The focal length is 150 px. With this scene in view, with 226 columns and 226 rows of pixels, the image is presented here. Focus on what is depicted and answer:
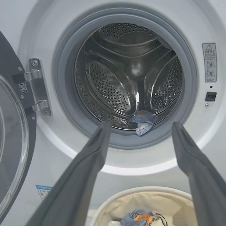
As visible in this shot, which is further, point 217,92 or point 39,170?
point 39,170

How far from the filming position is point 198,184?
62mm

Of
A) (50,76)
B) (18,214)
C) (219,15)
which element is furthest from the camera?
(18,214)

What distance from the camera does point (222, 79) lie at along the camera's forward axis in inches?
11.61

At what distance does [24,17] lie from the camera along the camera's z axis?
1.073ft

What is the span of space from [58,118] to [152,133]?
25.3cm

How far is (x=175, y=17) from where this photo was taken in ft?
0.897

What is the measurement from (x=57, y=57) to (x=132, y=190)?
391 mm

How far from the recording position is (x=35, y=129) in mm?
404

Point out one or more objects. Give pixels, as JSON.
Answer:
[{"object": "drum", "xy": [136, 79]}]

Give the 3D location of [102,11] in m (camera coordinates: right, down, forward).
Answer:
(-0.021, -0.200, 0.302)

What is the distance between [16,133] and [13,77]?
11.9 cm

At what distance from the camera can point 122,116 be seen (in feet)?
1.651

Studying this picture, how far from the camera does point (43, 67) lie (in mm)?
383

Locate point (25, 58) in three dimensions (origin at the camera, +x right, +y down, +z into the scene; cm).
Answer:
(-19.0, -12.1, 37.7)

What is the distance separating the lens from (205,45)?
278 millimetres
